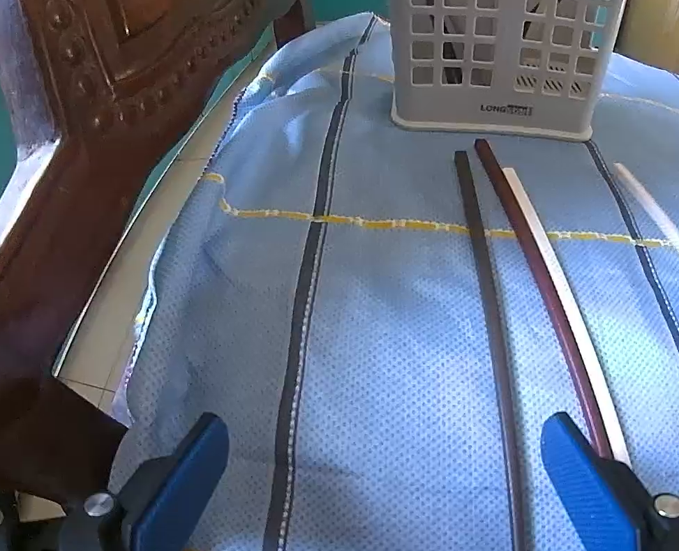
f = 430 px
Of the two, pixel (211, 457) and the black chopstick at (492, 342), which is closest to the camera?

pixel (211, 457)

Looking at this photo, what's the depth of the grey slotted utensil holder at (495, 12)? I need it in centimetres.

19.4

Give me the depth of the blue cloth at (401, 342). I need it in centimetres.

16.7

How far is pixel (488, 277) from where the picture was taken? I need it in centimetres.

18.3

Is pixel (433, 258) nearer the camera than pixel (643, 480), or is it the reverse?

pixel (643, 480)

What's the camera depth reading for pixel (71, 220)? I need it in centimetres.

11.8

